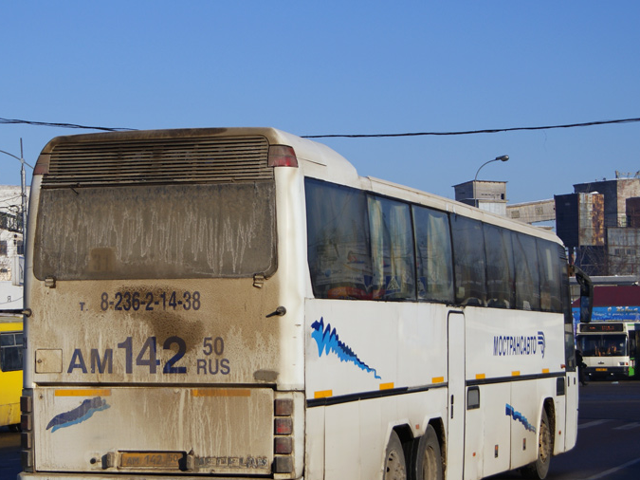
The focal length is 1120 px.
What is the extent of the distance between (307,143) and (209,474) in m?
2.68

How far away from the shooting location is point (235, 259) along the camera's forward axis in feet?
27.5

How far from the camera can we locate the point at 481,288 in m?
12.7

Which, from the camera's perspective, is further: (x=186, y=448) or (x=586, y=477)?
(x=586, y=477)

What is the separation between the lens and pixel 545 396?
607 inches

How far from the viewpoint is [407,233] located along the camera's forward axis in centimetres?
1060

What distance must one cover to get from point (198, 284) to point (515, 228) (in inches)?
268

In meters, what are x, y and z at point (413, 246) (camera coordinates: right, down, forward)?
(0.89, 0.06, 10.73)

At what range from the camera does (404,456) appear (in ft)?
34.1

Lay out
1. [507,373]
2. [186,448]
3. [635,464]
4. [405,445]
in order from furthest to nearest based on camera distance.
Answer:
[635,464]
[507,373]
[405,445]
[186,448]

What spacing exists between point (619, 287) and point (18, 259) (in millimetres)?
38080

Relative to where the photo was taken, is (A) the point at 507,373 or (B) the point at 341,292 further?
(A) the point at 507,373

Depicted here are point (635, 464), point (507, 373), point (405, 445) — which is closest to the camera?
point (405, 445)

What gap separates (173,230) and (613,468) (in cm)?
1022

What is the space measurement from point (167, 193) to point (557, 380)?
9018 mm

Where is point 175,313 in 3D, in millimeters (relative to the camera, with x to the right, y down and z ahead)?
(-1093, 558, 8443)

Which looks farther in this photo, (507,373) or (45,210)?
(507,373)

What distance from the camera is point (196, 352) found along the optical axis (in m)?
8.36

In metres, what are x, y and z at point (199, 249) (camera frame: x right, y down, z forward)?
(-0.92, 0.07, 8.49)

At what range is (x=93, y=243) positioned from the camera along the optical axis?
28.5 ft

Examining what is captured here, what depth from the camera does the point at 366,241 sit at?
378 inches

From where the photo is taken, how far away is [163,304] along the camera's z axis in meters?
8.48

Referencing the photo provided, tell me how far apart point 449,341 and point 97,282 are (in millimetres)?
4315
